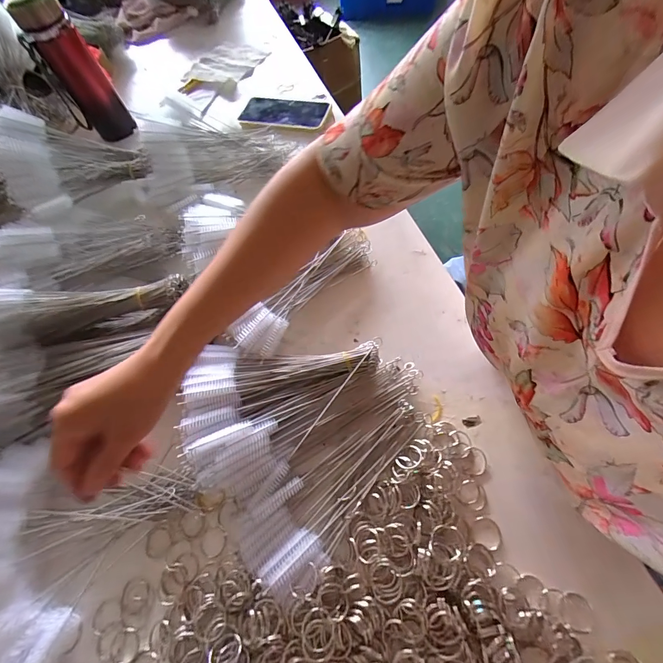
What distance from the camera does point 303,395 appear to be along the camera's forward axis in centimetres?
36.2

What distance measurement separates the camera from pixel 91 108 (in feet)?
1.89

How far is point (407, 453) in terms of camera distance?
1.144 feet

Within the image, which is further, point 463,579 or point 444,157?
point 463,579

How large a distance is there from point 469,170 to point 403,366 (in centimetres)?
21.8

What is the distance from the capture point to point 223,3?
71.6 cm

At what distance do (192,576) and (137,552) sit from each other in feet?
0.21

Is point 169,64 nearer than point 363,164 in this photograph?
No

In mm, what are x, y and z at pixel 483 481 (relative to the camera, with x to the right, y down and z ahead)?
(140, 137, 337)

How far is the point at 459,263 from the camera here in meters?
0.49

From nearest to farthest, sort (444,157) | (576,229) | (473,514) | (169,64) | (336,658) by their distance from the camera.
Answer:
1. (576,229)
2. (444,157)
3. (336,658)
4. (473,514)
5. (169,64)

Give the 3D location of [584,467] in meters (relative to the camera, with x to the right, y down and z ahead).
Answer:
(0.163, 0.086, 0.234)

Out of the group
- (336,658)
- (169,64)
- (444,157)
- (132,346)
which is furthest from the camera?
(169,64)

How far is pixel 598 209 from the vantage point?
0.574 ft

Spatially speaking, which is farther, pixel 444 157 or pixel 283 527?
pixel 283 527

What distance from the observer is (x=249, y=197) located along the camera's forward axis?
544 mm

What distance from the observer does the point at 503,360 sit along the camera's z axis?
278mm

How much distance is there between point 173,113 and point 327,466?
546 mm

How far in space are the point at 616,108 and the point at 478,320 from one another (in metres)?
0.17

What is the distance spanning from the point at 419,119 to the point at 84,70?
0.61 m

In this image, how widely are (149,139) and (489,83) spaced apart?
19.46 inches

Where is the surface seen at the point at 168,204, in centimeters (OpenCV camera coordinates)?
(-23.9, -18.7, 50.0)

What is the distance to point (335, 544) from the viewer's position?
1.057ft
